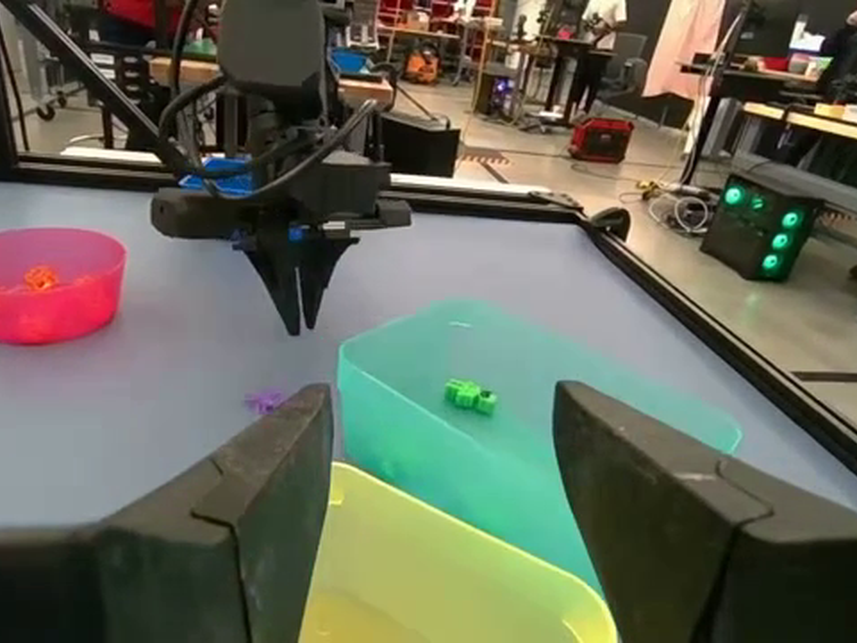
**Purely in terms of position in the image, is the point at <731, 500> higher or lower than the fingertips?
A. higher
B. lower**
B.

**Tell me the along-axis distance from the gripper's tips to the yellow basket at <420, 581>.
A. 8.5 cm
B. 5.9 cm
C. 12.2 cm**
A.

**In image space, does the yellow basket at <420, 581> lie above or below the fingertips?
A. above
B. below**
B.

